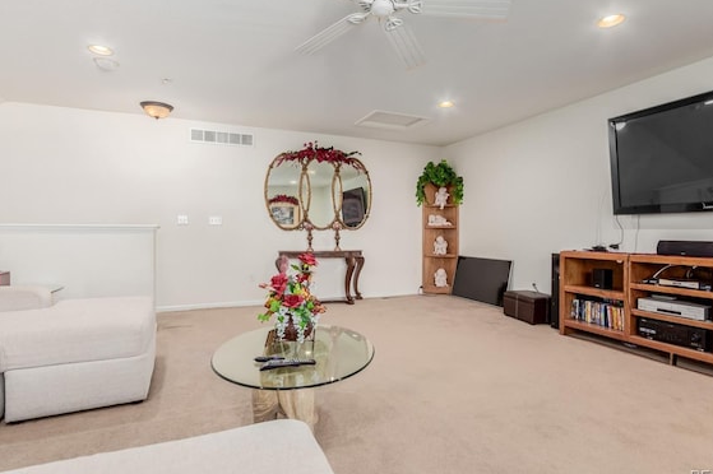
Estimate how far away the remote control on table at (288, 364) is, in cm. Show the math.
Edges: (260, 365), (315, 360)
Real span ≈ 25.3 cm
Span in the image = sqrt((315 - 260)^2 + (365 - 360)^2) = 55 px
Focal length ≈ 390 px
Depth = focal length * real span / span in the image = 390 * 25.3 / 55 = 179.4 cm
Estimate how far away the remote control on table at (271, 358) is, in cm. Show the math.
Edges: (254, 359), (284, 357)
Real span ≈ 14.4 cm
Span in the image = sqrt((284 - 254)^2 + (359 - 357)^2) = 30 px
Depth = focal length * real span / span in the image = 390 * 14.4 / 30 = 187.2 cm
